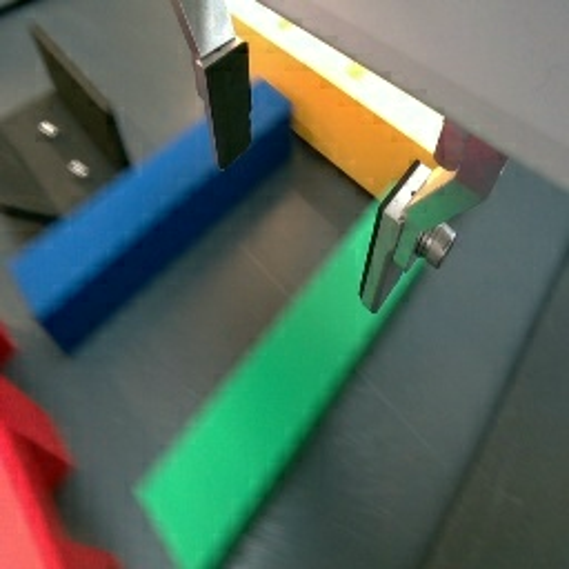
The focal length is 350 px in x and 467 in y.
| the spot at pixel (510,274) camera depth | 24.1 cm |
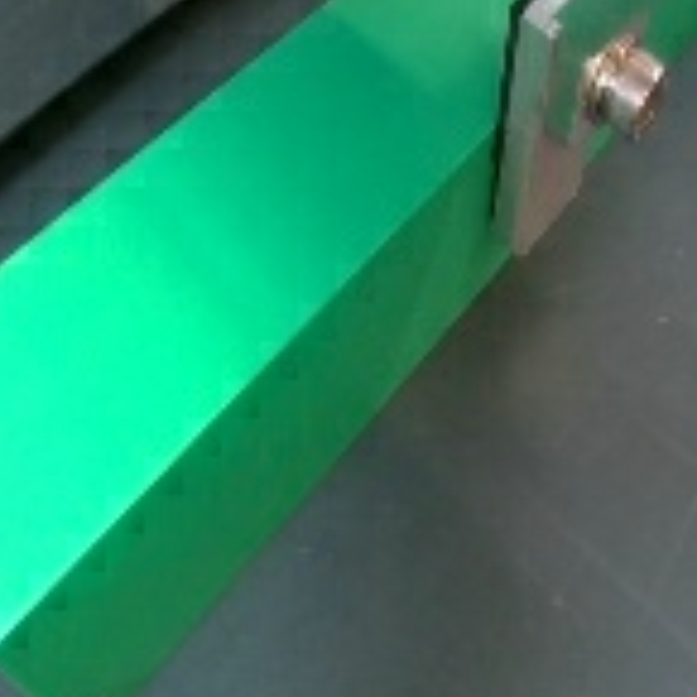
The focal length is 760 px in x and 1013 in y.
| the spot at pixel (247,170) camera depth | 13.2 cm |
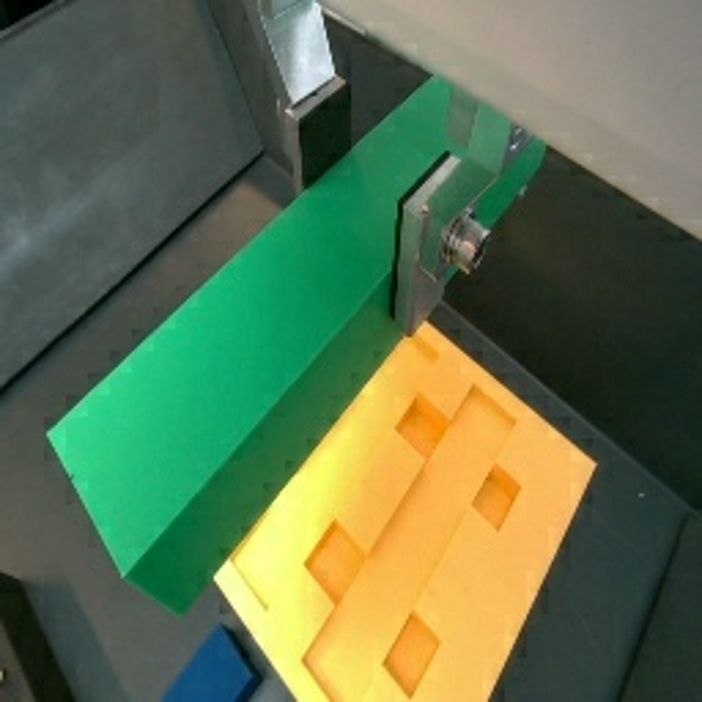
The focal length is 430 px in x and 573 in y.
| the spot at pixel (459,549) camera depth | 29.6 cm |
